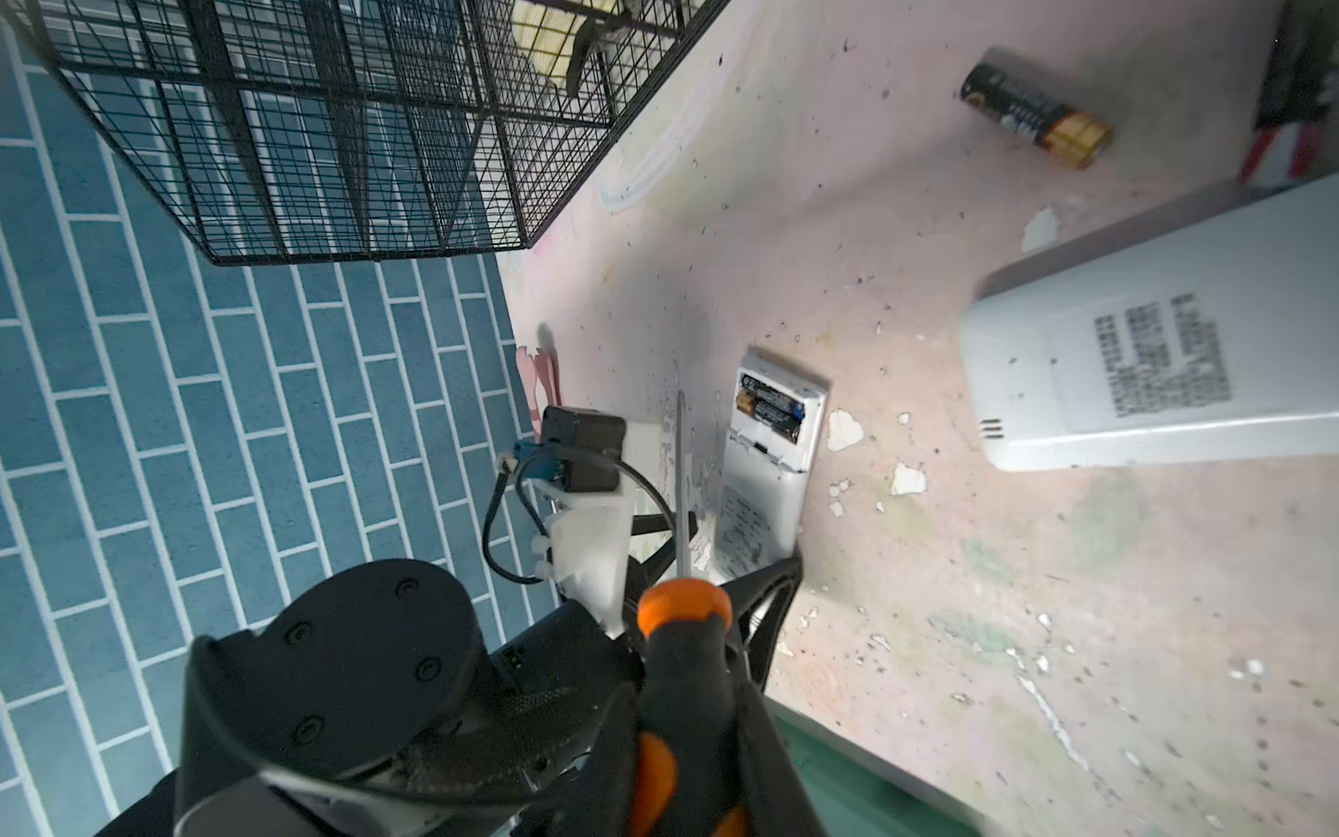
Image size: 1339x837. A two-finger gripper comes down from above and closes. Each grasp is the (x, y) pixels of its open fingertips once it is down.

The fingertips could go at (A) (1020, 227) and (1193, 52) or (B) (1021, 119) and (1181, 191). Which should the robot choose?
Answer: A

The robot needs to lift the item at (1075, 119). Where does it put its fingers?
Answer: [[992, 174], [1084, 44]]

